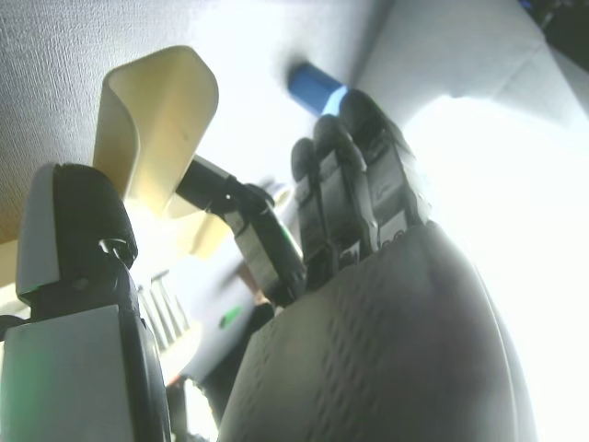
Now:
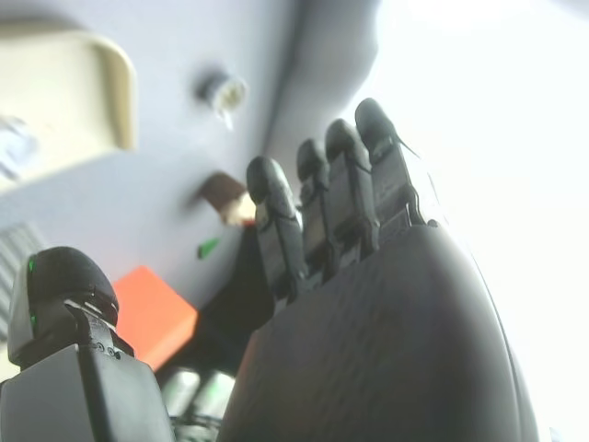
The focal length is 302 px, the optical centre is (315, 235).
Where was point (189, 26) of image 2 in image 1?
[260, 156]
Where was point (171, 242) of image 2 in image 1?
[203, 317]
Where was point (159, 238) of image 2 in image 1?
[196, 315]
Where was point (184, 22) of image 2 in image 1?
[257, 155]
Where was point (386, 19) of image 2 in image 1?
[411, 140]
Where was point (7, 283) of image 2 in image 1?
hidden
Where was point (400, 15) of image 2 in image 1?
[424, 137]
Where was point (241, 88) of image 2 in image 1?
[289, 193]
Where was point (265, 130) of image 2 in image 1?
[295, 214]
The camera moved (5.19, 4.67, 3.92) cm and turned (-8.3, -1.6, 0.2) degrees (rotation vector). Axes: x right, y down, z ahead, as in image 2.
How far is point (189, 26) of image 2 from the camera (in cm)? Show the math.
Match in image 1: (260, 156)
Lens distortion: small
Corrected for the turn = (260, 156) rotated by (8.3, 1.6, -0.2) degrees = (266, 108)
Shift in y = 108 - 26 = 82 px
Pixels from centre = 108 - 235 = -127 px
Depth = (focal length × move down - pixels from centre × move ahead) / shift = (302 × 4.67 - (-127) × 3.92) / 82 = (1410.34 - (-497.84)) / 82 = 1908.18 / 82 = 23.3 cm
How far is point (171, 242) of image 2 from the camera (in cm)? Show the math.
Match in image 1: (203, 317)
Lens distortion: small
Corrected for the turn = (203, 317) rotated by (8.3, 1.6, -0.2) degrees = (216, 271)
Shift in x = 216 - 171 = 45 px
Pixels from centre = 216 - 315 = -99 px
Depth = (focal length × move right - pixels from centre × move ahead) / shift = (302 × 5.19 - (-99) × 3.92) / 45 = (1567.38 - (-388.08)) / 45 = 1955.46 / 45 = 43.5 cm
